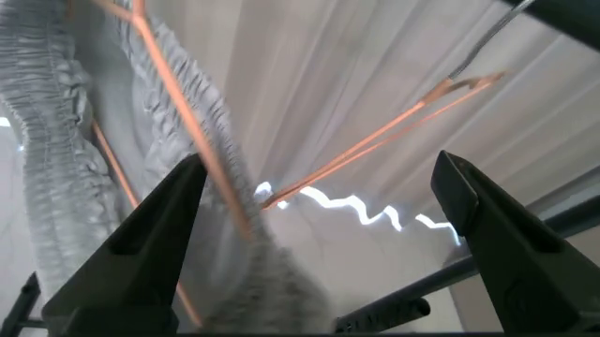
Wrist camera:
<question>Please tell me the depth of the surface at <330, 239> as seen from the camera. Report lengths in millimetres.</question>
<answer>Approximately 1277mm.</answer>
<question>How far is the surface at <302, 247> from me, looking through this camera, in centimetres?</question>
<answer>The depth is 120.5cm.</answer>
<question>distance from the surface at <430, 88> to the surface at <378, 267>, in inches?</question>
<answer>Somewhere around 30.5in.</answer>
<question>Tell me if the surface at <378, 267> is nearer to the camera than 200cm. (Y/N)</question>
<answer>Y</answer>
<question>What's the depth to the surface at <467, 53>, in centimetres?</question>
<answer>About 80.7cm.</answer>
